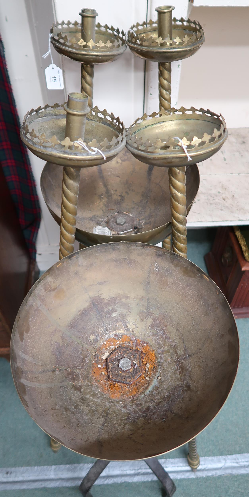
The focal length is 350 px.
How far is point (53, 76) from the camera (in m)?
0.940
